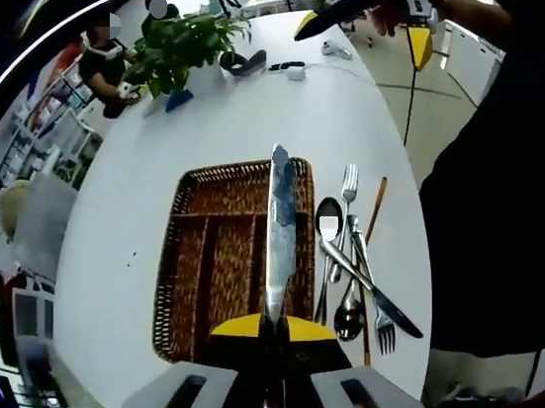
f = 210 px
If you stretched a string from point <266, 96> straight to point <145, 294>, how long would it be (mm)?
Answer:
roughly 584 mm
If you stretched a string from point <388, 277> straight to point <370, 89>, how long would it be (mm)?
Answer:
roughly 480 mm
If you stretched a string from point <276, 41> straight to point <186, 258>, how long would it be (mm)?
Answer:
roughly 965 mm
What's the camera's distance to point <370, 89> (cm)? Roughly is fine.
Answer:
roughly 47 cm
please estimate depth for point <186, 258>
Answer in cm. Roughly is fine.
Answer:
roughly 36 cm
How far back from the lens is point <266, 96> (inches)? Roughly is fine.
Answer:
roughly 21 in
